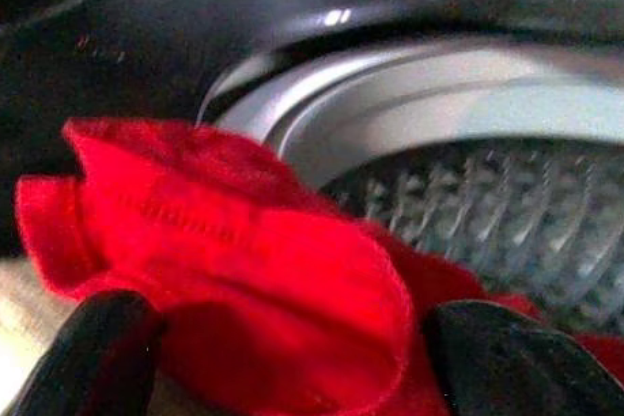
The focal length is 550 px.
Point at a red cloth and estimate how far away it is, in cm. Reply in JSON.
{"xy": [292, 301], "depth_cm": 10.4}
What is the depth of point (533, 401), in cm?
7.1
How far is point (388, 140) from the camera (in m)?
0.418
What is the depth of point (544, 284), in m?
0.473
